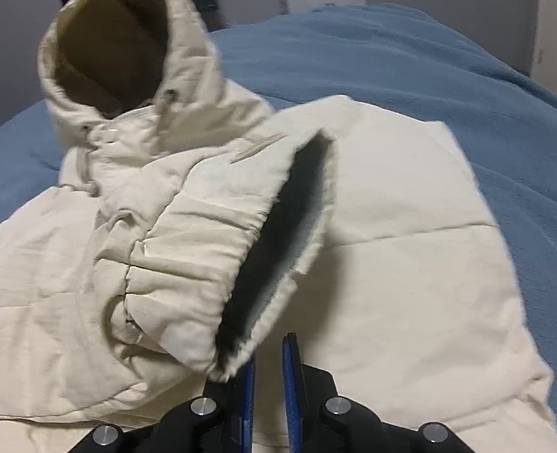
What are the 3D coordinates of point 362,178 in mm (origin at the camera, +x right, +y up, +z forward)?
(57, 34, 211)

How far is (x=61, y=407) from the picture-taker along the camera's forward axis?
0.451ft

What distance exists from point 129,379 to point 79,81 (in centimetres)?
40.8

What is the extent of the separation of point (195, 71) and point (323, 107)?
12.2cm

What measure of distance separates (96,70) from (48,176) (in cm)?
17.5

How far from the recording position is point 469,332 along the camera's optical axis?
14.5 centimetres

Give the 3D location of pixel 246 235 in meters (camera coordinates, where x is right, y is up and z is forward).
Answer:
(-0.010, -0.003, 0.094)

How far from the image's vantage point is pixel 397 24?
18.50 inches

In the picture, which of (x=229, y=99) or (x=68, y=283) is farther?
(x=229, y=99)

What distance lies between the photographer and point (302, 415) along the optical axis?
7.0 centimetres

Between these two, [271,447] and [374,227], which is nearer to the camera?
[271,447]

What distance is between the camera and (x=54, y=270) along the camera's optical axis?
0.192m

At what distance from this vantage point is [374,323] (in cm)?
15.3

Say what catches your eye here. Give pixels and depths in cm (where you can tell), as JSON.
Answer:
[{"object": "cuff", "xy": [286, 240]}, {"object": "sleeve", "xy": [220, 266], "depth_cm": 8.8}]

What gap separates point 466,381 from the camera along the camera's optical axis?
131 millimetres

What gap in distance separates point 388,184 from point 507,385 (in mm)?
146

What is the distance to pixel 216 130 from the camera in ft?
0.921
